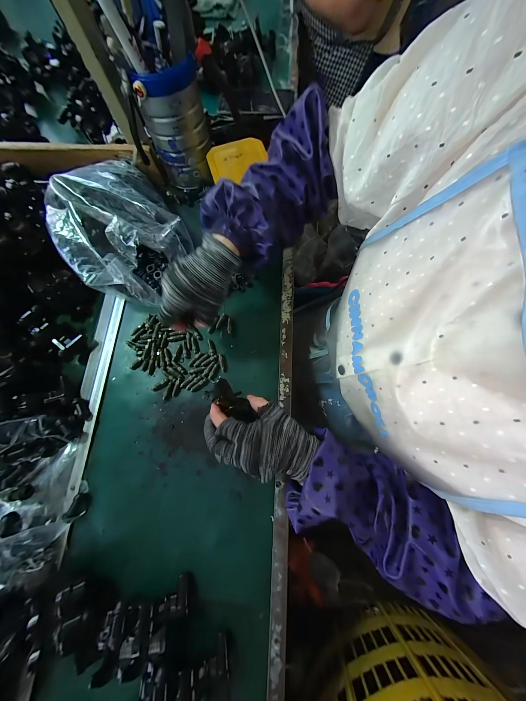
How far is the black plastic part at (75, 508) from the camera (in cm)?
29.5
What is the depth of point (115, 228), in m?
0.328
